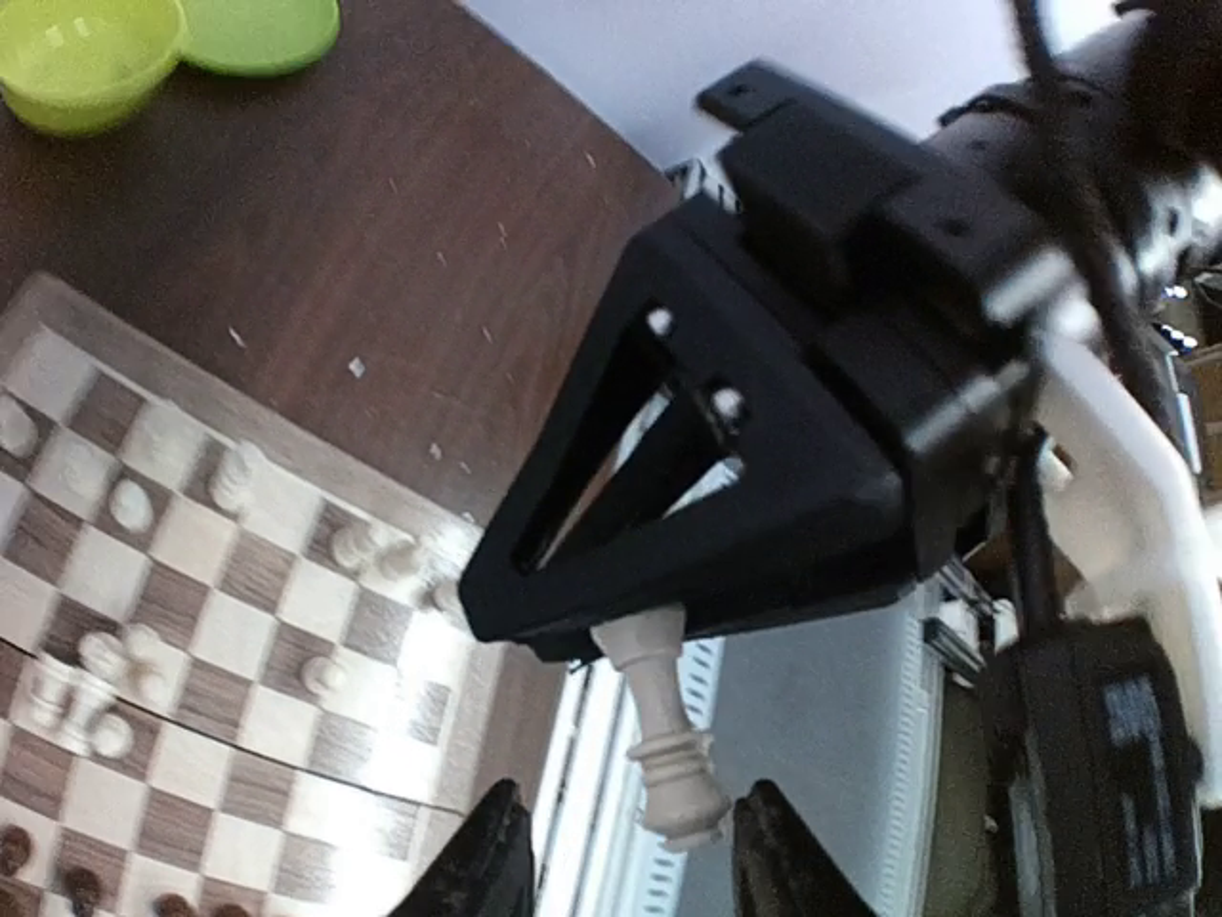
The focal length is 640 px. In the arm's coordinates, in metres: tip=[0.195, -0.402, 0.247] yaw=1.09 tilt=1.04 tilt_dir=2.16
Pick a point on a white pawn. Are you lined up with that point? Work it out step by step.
White pawn: at (231, 486)
Going straight down, the gripper lands at: (636, 811)
Gap right in the picture ~ -0.064 m
Gap up in the picture ~ 0.105 m
Picture right, in the arm's axes = (cos(yaw), sin(yaw)) = (cos(1.09), sin(1.09)) = (0.462, 0.887)
Picture up, in the arm's axes = (-sin(yaw), cos(yaw)) = (-0.887, 0.462)
Move = gap right * picture right + gap up * picture up = -0.064 * (0.462, 0.887) + 0.105 * (-0.887, 0.462) = (-0.123, -0.008) m
New position = tip + move = (0.195, -0.402) + (-0.123, -0.008) = (0.072, -0.410) m
Distance to move = sqrt((-0.123)**2 + (-0.008)**2) = 0.123 m
Lined up (within 0.02 m)? 0.123 >= 0.02, so no
